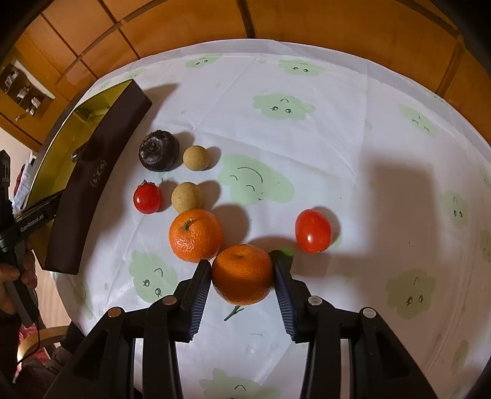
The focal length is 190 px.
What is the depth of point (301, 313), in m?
0.072
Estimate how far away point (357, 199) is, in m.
0.136
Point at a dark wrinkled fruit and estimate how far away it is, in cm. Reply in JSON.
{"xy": [159, 149], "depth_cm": 16.4}
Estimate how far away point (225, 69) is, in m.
0.219
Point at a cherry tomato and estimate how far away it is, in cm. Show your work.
Pixel: (312, 227)
Endpoints: (313, 209), (313, 253)
Apparent size = 253 − 209 = 44 px
Actual size ≈ 3.0 cm
Distance from the camera = focal length × actual size ÷ apparent size = 190 × 3.0 ÷ 44 = 13.0 cm
